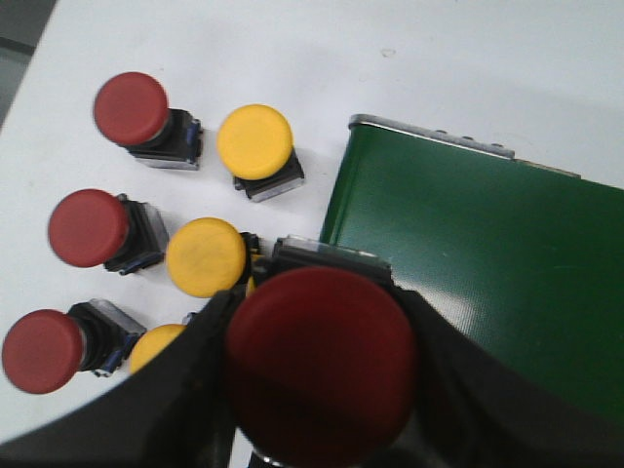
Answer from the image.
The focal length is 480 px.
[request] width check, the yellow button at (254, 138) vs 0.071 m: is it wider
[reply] No
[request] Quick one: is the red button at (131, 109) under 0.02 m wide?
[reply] No
